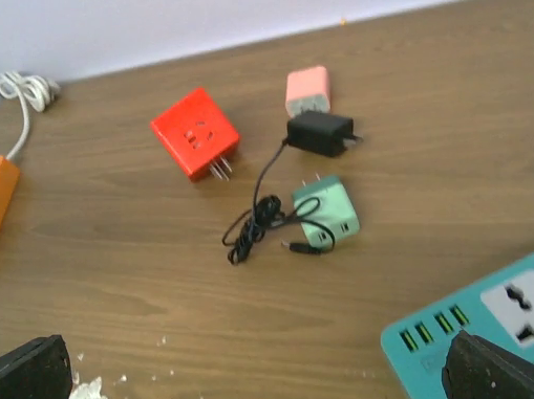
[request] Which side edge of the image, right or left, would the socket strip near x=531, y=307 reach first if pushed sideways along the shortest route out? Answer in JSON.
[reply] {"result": "right"}
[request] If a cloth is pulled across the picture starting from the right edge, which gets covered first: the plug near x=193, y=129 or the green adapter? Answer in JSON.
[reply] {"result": "the green adapter"}
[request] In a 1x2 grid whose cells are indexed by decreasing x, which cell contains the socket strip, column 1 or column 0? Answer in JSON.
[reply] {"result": "column 0"}
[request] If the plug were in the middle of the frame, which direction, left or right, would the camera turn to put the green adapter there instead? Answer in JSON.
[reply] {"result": "right"}
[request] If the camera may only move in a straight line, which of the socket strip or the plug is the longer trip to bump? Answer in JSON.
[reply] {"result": "the plug"}
